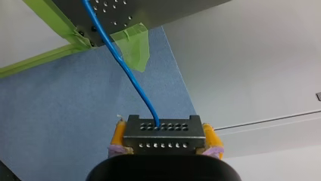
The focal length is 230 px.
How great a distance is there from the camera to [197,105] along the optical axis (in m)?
0.80

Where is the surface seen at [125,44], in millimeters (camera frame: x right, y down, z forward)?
(-73, -105, 458)

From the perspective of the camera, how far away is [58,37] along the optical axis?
0.45 meters

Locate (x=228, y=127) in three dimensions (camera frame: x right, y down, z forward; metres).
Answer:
(0.223, 0.104, 0.762)

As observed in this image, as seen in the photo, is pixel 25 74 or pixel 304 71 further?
pixel 304 71

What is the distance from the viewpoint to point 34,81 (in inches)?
24.51

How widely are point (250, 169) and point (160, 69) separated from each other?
0.61m

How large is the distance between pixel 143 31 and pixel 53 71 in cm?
31.6

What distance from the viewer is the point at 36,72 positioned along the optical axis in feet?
2.00

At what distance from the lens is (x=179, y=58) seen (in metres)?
0.77

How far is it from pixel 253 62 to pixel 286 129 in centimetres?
23.9

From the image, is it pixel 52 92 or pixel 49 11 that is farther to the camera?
pixel 52 92

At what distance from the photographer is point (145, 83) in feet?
2.11

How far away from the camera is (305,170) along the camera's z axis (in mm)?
888

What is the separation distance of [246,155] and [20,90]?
83.9cm

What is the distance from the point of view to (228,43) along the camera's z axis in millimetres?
751

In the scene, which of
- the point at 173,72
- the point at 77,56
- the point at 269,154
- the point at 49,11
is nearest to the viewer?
the point at 49,11
